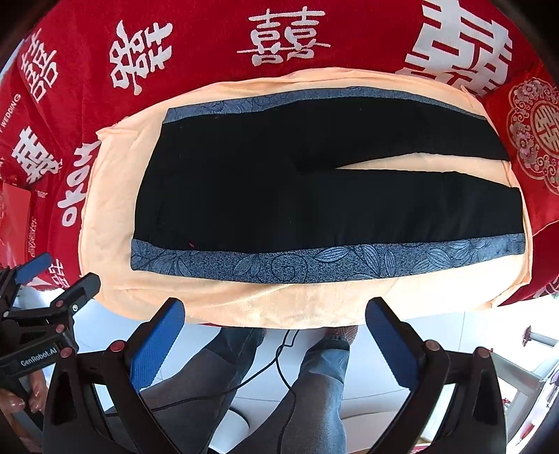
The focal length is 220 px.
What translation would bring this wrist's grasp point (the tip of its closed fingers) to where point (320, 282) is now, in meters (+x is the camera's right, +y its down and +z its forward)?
(0.064, 0.028, 0.163)

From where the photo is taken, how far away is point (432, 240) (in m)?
0.258

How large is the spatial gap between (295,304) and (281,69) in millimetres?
466

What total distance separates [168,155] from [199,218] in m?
0.162

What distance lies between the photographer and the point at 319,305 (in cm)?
31.9

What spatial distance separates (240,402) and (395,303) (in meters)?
0.956

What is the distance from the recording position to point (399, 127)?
0.298 m

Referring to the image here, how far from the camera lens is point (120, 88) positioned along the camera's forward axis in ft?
1.065

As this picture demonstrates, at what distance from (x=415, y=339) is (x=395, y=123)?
378mm

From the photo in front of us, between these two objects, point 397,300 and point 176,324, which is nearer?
point 176,324

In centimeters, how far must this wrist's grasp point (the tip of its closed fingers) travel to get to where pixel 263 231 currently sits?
17.2

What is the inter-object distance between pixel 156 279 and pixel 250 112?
0.367 metres

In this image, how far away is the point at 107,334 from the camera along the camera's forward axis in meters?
0.962

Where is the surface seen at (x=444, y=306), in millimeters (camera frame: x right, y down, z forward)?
(305, 126, 276)

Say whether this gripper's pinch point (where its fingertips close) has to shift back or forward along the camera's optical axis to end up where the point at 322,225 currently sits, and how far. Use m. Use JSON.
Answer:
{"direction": "forward", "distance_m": 0.148}

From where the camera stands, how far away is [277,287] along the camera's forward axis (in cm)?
31.5

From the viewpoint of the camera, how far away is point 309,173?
30.5 cm

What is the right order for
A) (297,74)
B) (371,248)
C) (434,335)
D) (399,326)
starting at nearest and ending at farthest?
(399,326) → (371,248) → (297,74) → (434,335)

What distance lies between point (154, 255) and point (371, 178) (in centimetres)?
36.8

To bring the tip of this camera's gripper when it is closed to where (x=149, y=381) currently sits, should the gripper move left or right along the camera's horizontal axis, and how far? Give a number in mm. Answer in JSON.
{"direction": "left", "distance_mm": 55}

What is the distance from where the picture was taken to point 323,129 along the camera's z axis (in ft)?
1.069

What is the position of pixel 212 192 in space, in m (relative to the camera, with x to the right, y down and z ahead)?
(-0.099, -0.071, 0.329)

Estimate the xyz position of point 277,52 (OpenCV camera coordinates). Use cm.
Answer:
(0.8, -36.6, 30.9)

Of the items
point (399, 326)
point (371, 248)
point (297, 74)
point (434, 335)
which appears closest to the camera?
point (399, 326)

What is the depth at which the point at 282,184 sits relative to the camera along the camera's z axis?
30.8 cm

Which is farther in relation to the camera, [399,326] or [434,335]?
[434,335]

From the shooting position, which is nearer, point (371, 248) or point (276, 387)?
point (371, 248)
